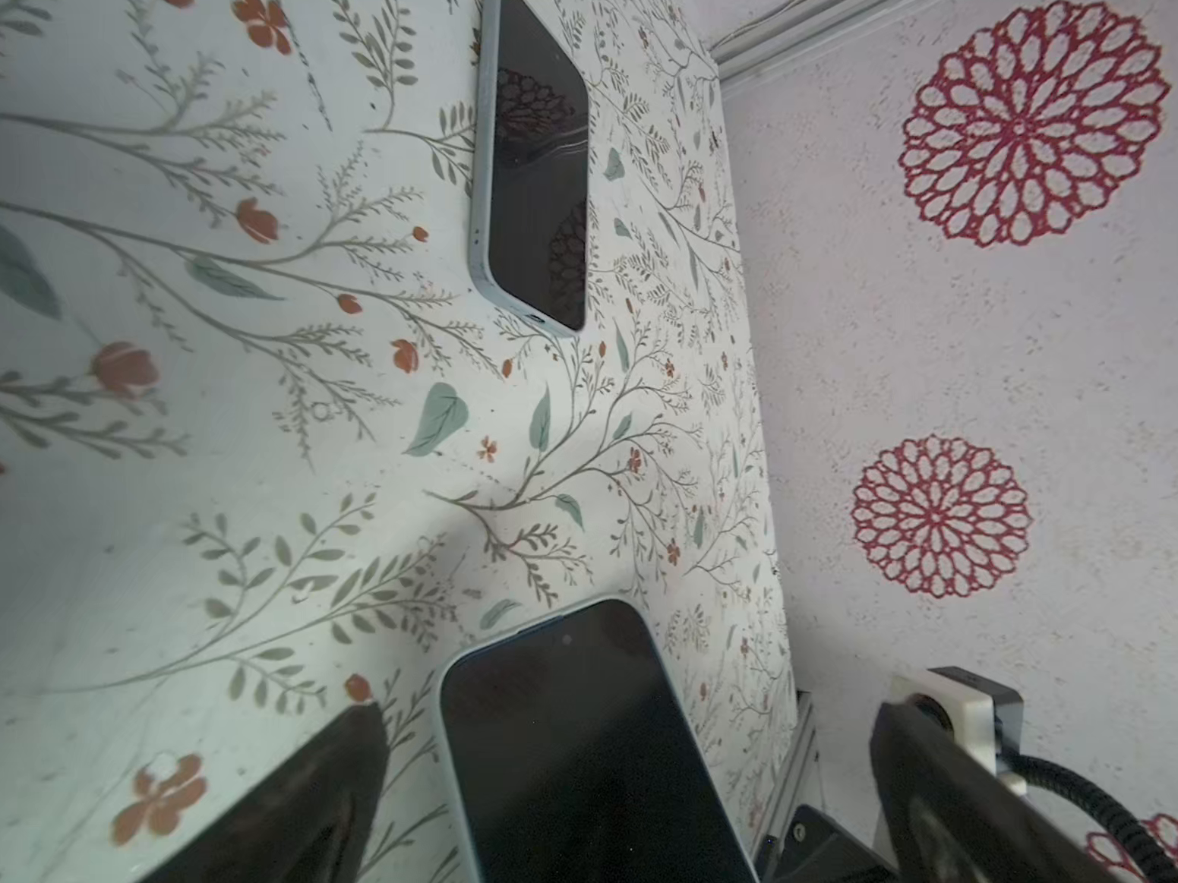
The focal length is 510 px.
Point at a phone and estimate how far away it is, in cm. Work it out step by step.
Pixel: (584, 798)
Endpoints: (459, 835), (696, 742)
Size in pixels = sqrt((696 - 459)**2 + (835 - 742)**2) = 255 px
Real size ~ 7.4 cm
Distance from the camera = focal length * real size / size in pixels = 510 * 7.4 / 255 = 14.8 cm
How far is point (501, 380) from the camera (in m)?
0.230
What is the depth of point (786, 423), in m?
0.646
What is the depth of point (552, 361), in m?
0.263
